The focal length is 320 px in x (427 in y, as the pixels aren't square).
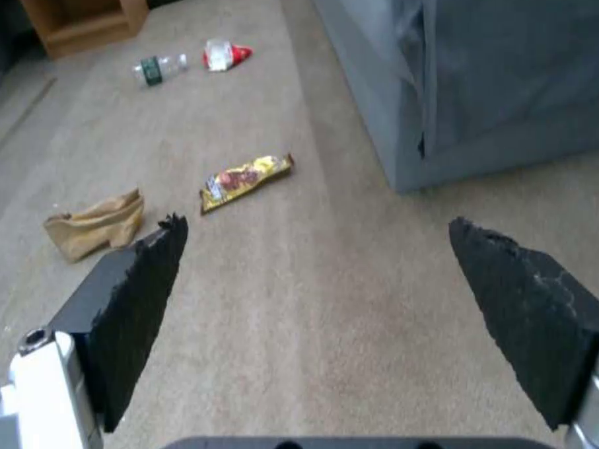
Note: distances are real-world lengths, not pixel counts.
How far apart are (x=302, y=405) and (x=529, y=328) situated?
1.167 ft

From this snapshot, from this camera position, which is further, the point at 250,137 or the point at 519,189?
the point at 250,137

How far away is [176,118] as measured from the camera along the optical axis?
0.913m

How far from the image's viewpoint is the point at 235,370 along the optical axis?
1.461 feet

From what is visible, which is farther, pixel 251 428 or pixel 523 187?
pixel 523 187

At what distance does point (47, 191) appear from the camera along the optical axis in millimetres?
799

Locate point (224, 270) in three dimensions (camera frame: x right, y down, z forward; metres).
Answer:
(-0.130, 0.060, 0.555)

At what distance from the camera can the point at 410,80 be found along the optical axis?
45.3 cm

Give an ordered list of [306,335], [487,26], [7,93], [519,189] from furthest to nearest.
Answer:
[7,93], [519,189], [306,335], [487,26]

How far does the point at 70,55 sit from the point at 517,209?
5.735 ft

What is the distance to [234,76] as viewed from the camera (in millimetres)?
1014

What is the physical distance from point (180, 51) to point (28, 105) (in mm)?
570

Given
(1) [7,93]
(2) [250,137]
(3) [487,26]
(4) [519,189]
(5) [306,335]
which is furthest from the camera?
(1) [7,93]

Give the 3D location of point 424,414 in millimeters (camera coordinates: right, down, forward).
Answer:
(147, 167, 376)

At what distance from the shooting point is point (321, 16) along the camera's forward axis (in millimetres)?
1064

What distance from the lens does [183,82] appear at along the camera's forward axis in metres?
1.053

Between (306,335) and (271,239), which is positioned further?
(271,239)

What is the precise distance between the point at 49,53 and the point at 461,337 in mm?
1796

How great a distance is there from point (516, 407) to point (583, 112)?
39.3cm

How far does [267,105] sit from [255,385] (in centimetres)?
59.5

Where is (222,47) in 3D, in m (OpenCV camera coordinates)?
(-0.252, -0.433, 1.050)

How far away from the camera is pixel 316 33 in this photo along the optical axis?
3.644 feet

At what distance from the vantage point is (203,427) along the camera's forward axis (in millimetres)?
406
